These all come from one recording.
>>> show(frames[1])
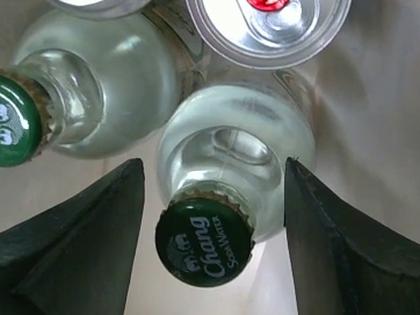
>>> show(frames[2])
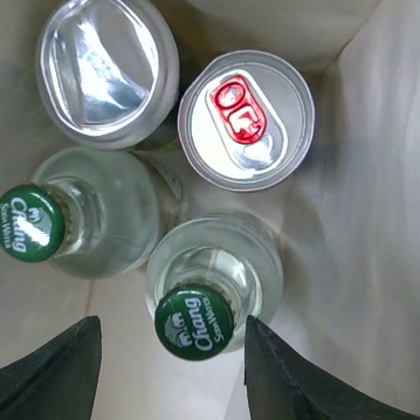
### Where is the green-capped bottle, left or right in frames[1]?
left

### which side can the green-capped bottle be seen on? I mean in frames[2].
left

